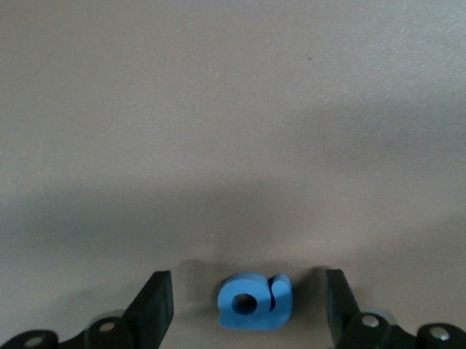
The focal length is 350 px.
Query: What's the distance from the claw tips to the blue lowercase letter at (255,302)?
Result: 1.0 centimeters.
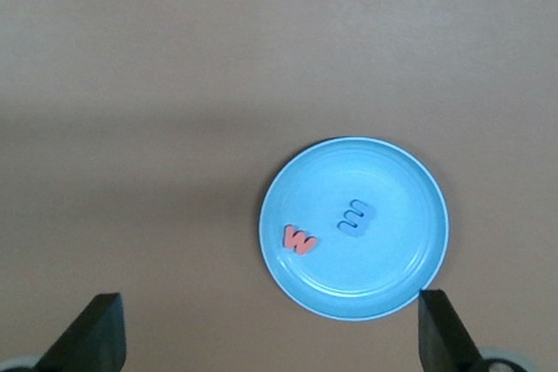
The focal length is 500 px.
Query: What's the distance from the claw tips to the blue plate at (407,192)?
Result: 38.8 centimeters.
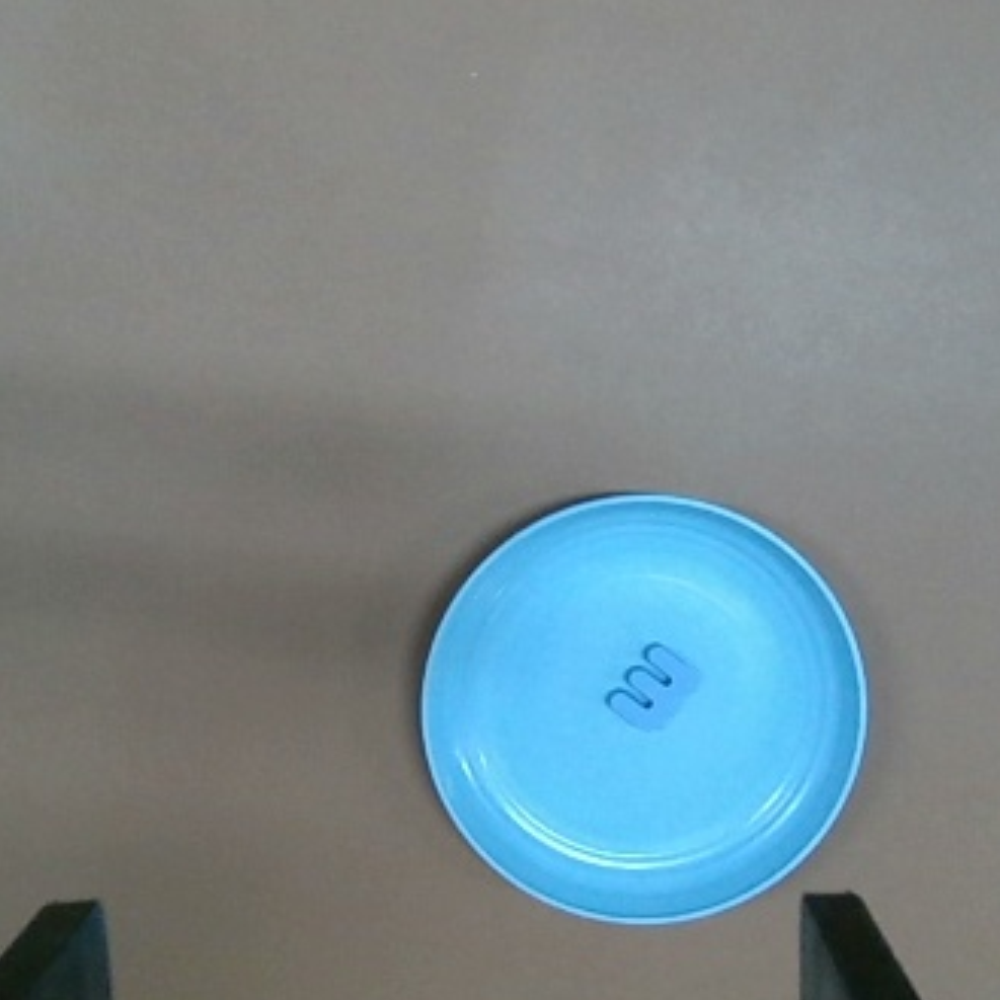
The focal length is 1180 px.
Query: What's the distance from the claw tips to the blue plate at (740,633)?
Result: 38.4 centimeters.
